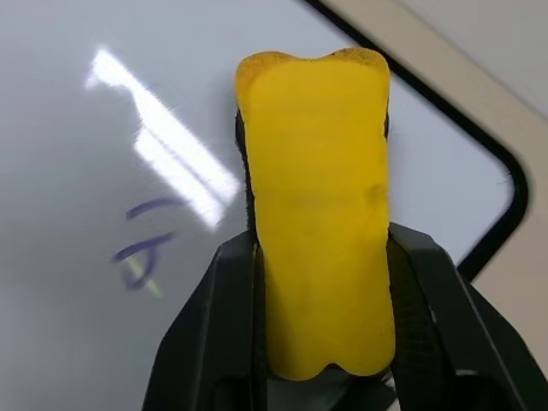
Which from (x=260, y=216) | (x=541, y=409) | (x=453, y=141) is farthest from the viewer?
(x=453, y=141)

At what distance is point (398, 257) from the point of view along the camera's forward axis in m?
0.09

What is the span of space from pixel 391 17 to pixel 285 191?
0.08 meters

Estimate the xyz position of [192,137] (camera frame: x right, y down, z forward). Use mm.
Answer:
(-21, -18, 122)

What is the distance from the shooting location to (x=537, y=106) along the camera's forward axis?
5.44 inches

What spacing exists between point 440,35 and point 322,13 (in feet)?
0.12

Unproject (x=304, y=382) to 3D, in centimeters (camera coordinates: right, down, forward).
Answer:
(0.7, 3.9, 10.5)

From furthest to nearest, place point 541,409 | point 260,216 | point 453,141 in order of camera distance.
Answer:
point 453,141 > point 260,216 > point 541,409

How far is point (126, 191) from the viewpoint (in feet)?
0.39

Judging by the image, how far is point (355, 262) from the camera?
88 mm

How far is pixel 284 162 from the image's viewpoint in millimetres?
92

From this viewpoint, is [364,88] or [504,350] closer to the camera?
[504,350]

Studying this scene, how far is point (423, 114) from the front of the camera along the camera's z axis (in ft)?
0.42

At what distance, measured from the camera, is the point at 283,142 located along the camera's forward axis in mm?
93

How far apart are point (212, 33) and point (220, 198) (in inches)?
1.80

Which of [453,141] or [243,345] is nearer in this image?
[243,345]

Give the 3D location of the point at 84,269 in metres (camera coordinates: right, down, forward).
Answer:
(-0.045, 0.015, 0.114)

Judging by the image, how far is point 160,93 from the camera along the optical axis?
124 millimetres

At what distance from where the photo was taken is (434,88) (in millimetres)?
132

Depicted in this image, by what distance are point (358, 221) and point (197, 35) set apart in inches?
2.83

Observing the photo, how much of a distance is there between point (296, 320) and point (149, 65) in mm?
79
